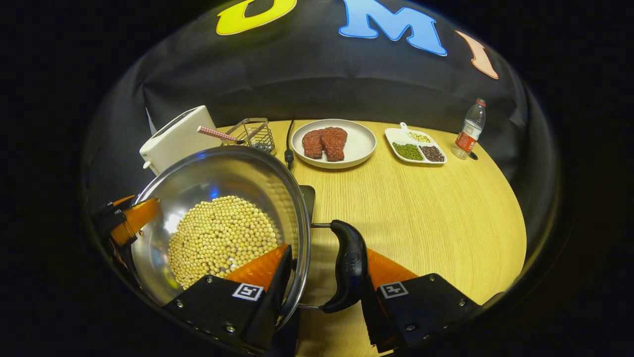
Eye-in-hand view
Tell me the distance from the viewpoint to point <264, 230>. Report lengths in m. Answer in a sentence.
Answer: It's roughly 0.196 meters from the lens.
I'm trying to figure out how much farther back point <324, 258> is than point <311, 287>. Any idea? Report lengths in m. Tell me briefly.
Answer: 0.031 meters farther.
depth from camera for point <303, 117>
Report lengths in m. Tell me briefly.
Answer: Roughly 0.489 meters from the viewpoint.
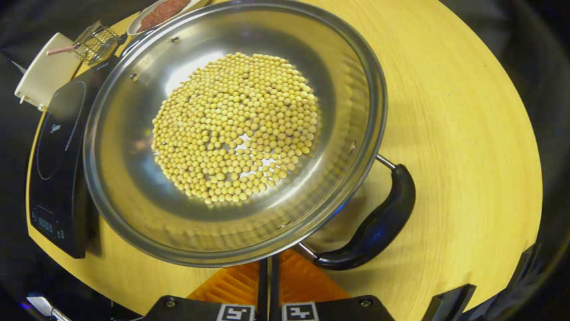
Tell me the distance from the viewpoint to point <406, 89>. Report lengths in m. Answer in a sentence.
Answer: It's roughly 0.200 meters from the lens.
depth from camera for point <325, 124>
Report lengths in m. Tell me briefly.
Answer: Roughly 0.168 meters from the viewpoint.
